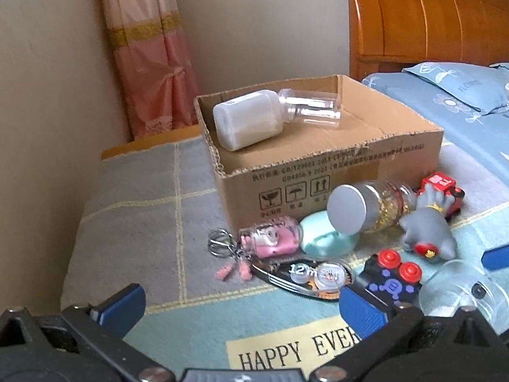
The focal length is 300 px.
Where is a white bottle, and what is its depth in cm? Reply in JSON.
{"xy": [251, 118], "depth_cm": 37.3}
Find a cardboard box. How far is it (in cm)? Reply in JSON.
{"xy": [289, 173], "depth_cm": 24.9}
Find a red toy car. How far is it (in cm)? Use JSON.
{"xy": [441, 182], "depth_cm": 28.0}
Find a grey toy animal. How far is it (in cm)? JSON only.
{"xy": [428, 236], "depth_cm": 21.7}
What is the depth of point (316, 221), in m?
0.268
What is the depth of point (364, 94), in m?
0.404
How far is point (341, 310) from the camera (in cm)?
12.7
